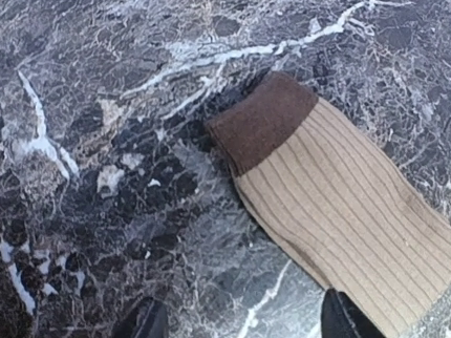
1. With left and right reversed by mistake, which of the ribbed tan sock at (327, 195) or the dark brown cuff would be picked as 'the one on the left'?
the ribbed tan sock
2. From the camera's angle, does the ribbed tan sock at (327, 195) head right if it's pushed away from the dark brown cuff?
yes
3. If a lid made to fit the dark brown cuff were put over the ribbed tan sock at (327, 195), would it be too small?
yes
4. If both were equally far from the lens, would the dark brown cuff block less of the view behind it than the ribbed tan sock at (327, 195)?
yes
